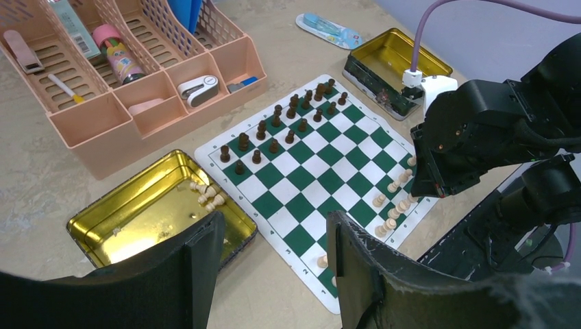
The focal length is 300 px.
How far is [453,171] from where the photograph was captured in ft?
1.188

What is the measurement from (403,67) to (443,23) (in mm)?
195

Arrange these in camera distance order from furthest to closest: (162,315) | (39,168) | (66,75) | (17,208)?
1. (66,75)
2. (39,168)
3. (17,208)
4. (162,315)

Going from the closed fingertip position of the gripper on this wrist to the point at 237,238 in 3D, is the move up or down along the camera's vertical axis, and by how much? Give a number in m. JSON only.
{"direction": "down", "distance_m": 0.076}

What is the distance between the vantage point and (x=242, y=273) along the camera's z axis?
0.405 meters

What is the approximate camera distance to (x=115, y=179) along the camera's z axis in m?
0.440

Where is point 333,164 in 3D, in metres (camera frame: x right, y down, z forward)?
(0.067, -0.006, 0.517)

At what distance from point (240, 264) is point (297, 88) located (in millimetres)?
355

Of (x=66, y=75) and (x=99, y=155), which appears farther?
(x=66, y=75)

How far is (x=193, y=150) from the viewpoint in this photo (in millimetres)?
486

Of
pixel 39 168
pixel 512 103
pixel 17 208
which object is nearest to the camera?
pixel 512 103

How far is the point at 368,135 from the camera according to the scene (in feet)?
1.846

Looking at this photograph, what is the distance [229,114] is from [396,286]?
51.0 centimetres

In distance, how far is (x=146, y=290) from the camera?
6.8 centimetres

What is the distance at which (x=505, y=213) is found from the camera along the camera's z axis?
0.496m

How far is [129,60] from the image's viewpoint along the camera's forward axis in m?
0.494

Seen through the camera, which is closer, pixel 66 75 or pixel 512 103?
pixel 512 103

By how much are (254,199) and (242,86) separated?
21.4 centimetres

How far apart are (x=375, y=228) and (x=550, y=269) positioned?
0.965 feet

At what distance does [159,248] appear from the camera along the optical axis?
9.5 centimetres

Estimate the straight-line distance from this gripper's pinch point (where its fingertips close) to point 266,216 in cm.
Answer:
30.6

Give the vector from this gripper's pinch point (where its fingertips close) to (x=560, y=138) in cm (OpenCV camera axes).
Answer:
(22.9, -4.9, 9.5)

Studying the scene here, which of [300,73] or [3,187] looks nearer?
[3,187]

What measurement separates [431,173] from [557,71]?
171 millimetres

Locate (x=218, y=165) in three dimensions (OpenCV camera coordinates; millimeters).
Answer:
(-123, -3, 478)

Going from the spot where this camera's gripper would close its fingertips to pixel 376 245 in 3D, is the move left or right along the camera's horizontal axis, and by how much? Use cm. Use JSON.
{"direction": "right", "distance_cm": 3.6}

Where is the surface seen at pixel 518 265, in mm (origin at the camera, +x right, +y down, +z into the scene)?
(363, 159, 471)
